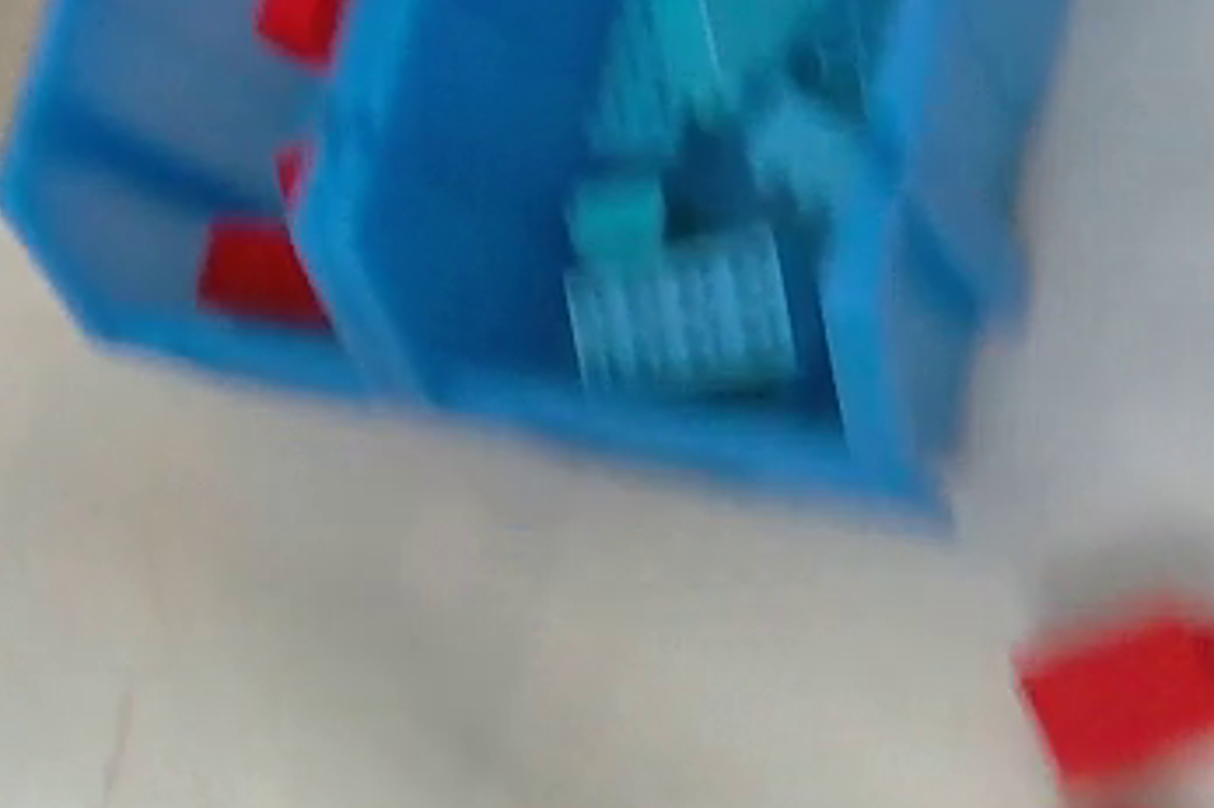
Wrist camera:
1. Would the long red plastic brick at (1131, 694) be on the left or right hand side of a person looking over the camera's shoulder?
right
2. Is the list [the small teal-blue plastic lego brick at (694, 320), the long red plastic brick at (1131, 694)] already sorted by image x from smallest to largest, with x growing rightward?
yes
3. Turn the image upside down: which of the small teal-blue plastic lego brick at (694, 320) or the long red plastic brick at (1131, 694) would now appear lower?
the small teal-blue plastic lego brick
